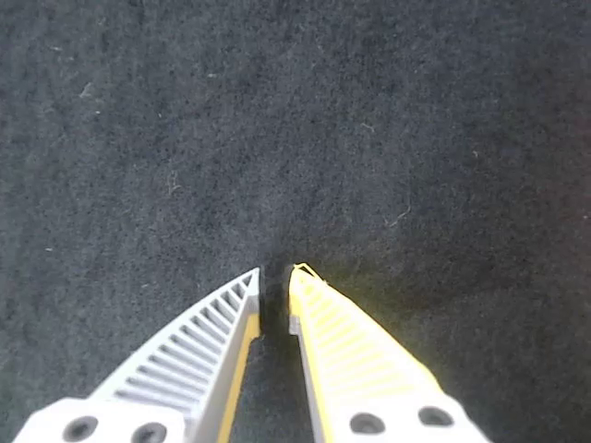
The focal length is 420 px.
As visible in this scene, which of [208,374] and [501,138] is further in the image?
[501,138]

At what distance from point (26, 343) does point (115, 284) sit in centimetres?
3.4

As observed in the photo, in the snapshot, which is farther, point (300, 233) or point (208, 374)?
point (300, 233)

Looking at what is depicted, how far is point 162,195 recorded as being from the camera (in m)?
0.133

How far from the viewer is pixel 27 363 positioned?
5.24 inches

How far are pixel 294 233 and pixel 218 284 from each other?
0.028m

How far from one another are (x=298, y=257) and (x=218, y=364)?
50mm

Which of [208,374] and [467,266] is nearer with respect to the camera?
[208,374]

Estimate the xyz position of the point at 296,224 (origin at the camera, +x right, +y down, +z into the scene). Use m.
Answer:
(0.003, 0.003, 0.130)

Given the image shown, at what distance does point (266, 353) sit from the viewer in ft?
0.423

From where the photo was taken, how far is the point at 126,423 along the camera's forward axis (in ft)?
0.224

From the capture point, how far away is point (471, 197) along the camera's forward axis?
0.127 m

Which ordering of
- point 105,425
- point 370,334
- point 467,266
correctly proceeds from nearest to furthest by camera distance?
point 105,425
point 370,334
point 467,266

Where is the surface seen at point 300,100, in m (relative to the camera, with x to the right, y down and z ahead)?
(0.005, -0.036, 0.131)

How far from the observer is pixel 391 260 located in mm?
128

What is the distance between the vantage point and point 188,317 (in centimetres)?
10.0

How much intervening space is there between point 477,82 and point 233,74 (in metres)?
0.075

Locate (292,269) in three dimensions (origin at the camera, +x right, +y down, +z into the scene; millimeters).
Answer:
(2, 16, 127)

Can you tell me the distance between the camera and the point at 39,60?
137 millimetres

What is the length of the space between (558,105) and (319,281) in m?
0.090

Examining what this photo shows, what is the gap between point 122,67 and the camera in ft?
0.445

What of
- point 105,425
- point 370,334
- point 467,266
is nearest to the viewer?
point 105,425

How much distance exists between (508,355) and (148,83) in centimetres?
13.8
